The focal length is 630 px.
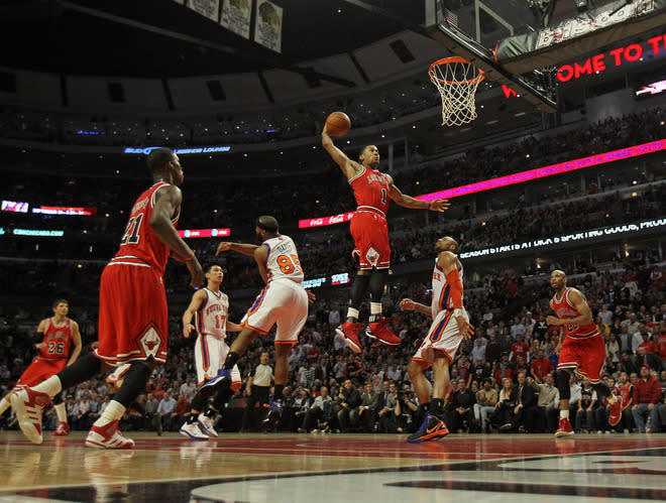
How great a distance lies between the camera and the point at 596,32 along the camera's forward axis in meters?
7.91

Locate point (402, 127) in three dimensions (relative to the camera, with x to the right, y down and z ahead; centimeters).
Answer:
(349, -627, 3177)

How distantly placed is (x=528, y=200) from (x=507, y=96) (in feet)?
17.0

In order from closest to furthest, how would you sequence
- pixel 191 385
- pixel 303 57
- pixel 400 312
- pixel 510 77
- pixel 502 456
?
pixel 502 456 < pixel 510 77 < pixel 191 385 < pixel 400 312 < pixel 303 57

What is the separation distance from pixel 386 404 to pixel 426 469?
1003 centimetres

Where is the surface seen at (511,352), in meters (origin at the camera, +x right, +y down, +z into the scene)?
(3.92, 2.22, 13.85)

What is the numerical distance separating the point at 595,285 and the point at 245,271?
65.8 feet

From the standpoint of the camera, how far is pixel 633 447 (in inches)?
174

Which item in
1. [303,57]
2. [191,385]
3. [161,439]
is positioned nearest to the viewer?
[161,439]

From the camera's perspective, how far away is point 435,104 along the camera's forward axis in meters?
30.3

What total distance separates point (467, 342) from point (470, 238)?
39.4 ft

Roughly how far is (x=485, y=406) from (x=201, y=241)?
88.5 feet

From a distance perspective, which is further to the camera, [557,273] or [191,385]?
[191,385]

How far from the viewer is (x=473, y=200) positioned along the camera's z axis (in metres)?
31.0

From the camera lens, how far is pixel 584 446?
4574 millimetres

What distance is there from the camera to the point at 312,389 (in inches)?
607

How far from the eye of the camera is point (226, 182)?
126ft

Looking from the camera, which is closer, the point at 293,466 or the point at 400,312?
the point at 293,466

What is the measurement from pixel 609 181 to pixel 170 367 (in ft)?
66.6

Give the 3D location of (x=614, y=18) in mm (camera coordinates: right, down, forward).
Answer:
(3494, -2898, 7816)

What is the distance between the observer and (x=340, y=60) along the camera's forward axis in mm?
29891

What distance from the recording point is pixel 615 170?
2762cm

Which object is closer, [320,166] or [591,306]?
[591,306]
